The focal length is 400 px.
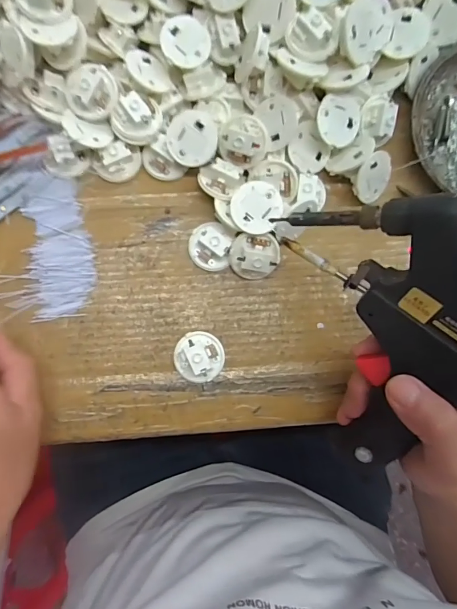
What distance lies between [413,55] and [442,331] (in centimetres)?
23.3

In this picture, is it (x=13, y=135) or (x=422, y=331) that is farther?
(x=13, y=135)

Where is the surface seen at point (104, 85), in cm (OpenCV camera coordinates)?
(-9.4, -16.4, 29.6)

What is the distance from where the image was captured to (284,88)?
309 mm

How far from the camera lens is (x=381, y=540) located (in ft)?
1.531

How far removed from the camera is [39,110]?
11.53 inches

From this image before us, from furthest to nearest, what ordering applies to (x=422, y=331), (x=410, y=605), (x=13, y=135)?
1. (x=13, y=135)
2. (x=410, y=605)
3. (x=422, y=331)

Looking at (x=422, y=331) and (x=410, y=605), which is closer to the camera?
(x=422, y=331)

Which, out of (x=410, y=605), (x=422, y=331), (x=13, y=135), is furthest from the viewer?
(x=13, y=135)

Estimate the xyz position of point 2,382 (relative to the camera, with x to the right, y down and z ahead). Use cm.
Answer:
(-15.3, 5.3, 25.8)

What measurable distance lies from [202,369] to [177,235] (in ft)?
0.362

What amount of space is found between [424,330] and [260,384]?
13.3cm

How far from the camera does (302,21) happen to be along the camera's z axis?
0.286m

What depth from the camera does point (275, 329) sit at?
318 millimetres

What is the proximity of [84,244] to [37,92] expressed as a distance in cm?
11.9

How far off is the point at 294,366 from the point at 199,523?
0.178 m

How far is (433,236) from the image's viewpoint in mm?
201

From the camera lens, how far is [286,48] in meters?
0.296

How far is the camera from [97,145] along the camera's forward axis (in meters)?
0.302

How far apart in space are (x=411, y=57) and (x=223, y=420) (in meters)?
0.317

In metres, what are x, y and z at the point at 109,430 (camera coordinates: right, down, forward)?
(-0.092, 0.098, 0.299)

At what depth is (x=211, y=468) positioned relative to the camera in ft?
1.499

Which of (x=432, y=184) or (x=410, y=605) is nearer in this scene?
(x=410, y=605)
